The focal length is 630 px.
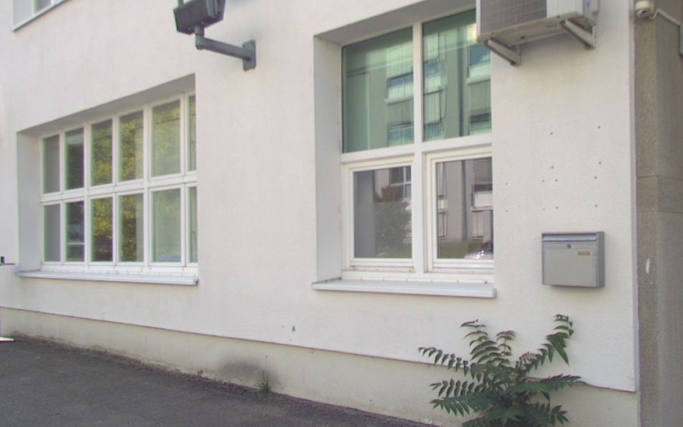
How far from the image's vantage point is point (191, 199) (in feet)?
24.2

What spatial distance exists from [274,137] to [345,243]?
3.74 ft

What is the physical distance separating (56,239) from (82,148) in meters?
1.50

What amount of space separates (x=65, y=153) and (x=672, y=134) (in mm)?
8543

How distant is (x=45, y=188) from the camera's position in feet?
33.7

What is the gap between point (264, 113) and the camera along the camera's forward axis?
19.4 ft

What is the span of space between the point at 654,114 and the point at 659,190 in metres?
0.43

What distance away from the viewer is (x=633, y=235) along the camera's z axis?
359 centimetres

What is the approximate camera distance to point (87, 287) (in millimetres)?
8320

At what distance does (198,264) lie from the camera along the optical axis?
7.18 m

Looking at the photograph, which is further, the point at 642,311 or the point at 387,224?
the point at 387,224

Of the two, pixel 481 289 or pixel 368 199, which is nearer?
pixel 481 289

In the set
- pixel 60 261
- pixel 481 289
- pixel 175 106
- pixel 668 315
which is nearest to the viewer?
pixel 668 315

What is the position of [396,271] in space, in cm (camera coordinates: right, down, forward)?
(47, 47, 525)

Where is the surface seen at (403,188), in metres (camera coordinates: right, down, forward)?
(0.73, -0.28, 7.38)

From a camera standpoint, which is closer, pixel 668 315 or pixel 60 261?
pixel 668 315

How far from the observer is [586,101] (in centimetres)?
380

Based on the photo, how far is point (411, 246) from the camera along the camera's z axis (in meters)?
5.19

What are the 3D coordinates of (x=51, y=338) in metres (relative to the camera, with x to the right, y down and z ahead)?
(-4.07, 1.71, 9.10)

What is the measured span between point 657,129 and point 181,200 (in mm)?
5447

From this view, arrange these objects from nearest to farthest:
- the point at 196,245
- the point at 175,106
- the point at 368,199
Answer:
the point at 368,199 → the point at 196,245 → the point at 175,106

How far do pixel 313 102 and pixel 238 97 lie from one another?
43.1 inches

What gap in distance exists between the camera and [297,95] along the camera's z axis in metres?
5.63
